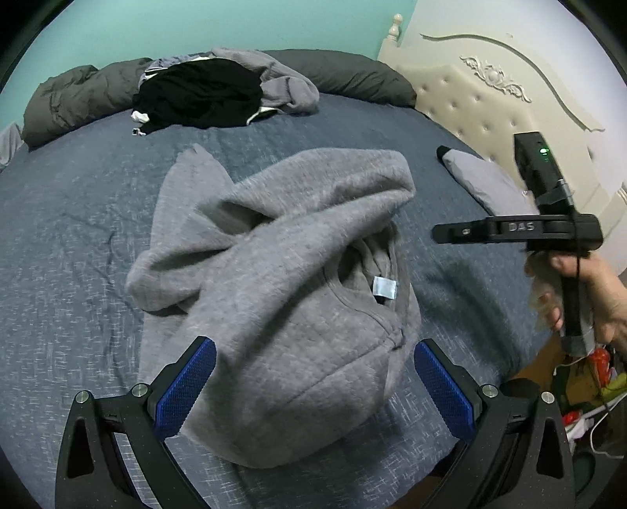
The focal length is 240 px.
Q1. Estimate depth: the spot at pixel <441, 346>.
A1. About 26.8 cm

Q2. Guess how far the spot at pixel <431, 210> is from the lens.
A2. About 46.4 cm

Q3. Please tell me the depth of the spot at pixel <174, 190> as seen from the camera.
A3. About 31.7 cm

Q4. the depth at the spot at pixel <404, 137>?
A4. About 70.8 cm

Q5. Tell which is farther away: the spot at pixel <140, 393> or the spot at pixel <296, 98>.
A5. The spot at pixel <296, 98>

